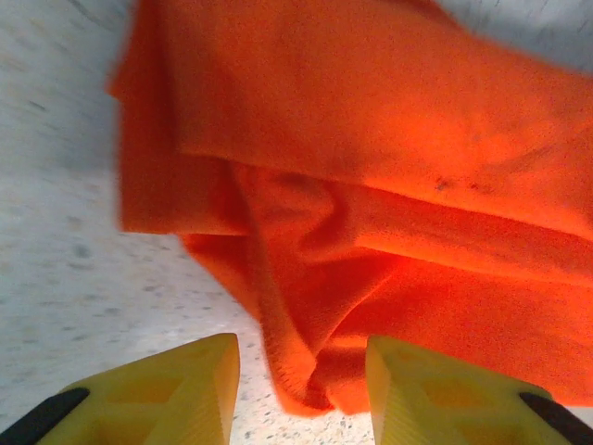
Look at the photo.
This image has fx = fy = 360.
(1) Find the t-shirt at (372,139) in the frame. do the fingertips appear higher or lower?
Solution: lower
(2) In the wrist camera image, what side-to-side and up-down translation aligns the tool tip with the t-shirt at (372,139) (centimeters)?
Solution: right: 2.4 centimeters, up: 4.1 centimeters
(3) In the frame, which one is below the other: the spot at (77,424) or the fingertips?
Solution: the spot at (77,424)
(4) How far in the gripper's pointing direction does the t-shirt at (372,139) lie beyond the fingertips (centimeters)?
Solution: 6.0 centimeters
